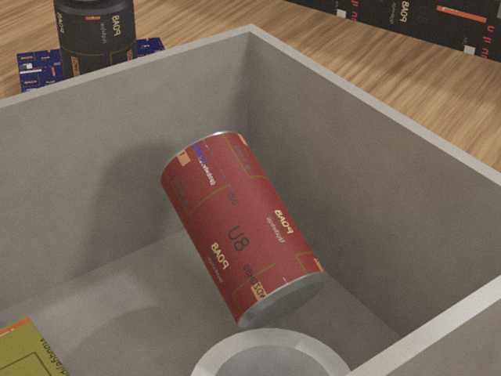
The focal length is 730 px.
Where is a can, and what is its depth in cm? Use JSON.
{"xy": [241, 229], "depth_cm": 45.6}
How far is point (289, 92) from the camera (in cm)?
54.2
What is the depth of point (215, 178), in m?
0.470
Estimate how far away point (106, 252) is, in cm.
58.3
